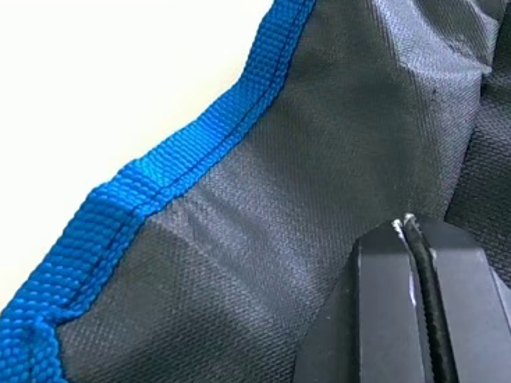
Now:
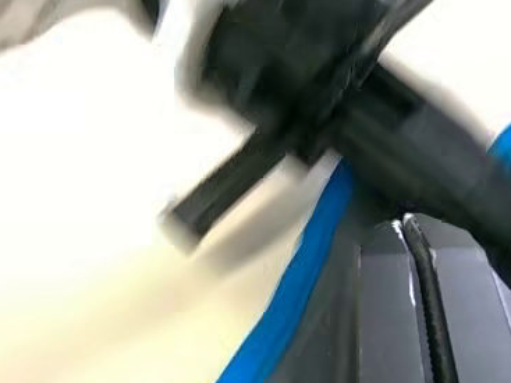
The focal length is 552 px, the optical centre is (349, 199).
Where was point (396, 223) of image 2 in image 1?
on the gripper
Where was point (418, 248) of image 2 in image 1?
on the gripper
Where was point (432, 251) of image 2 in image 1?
on the gripper
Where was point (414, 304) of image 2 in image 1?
on the gripper
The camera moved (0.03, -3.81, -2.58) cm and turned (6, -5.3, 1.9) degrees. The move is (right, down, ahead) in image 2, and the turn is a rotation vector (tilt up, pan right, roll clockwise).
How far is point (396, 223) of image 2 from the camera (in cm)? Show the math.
Same point in image 1: it moves with the camera, so can't triangulate
Depth by eye: about 9.2 cm
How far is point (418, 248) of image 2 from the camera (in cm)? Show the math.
Same point in image 1: it moves with the camera, so can't triangulate
Depth by eye: about 8.0 cm
